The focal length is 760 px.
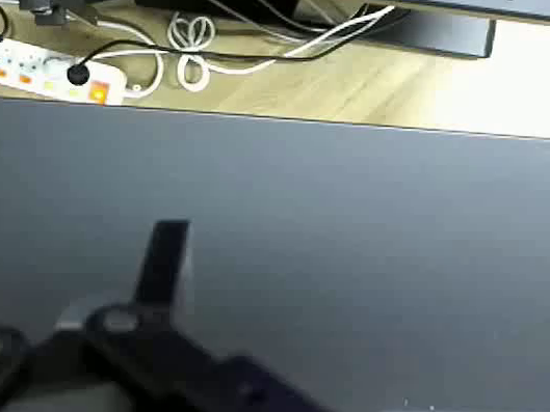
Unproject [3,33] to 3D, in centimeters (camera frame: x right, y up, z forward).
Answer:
(-45.1, 28.7, 124.4)

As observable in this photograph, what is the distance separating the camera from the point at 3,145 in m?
0.533

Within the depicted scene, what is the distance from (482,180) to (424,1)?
13.2 cm

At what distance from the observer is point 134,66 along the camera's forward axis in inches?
52.08

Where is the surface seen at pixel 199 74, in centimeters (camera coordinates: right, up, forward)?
(-13.8, 24.0, 137.1)

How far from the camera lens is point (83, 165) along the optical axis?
53.6cm

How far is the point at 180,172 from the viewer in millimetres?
537

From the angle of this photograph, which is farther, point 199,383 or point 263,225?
point 263,225

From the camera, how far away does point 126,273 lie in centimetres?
54.5

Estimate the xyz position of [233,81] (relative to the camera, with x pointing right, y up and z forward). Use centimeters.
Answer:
(-7.6, 22.7, 137.3)

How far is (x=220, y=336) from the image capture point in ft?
1.810

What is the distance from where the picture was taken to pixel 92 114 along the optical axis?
53.4cm

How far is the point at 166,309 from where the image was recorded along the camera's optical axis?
125mm

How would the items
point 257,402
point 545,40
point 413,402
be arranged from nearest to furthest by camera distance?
1. point 257,402
2. point 413,402
3. point 545,40

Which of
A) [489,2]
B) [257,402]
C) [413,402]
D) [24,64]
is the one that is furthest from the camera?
[24,64]

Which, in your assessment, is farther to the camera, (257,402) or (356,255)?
(356,255)

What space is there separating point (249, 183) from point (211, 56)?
0.841 metres

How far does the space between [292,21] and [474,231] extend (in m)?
0.807

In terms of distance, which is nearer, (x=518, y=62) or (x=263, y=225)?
(x=263, y=225)

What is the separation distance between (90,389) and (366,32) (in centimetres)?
122.8

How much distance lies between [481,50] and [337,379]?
34.95 inches

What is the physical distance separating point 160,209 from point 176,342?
43.5 centimetres

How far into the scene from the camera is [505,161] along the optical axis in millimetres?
542
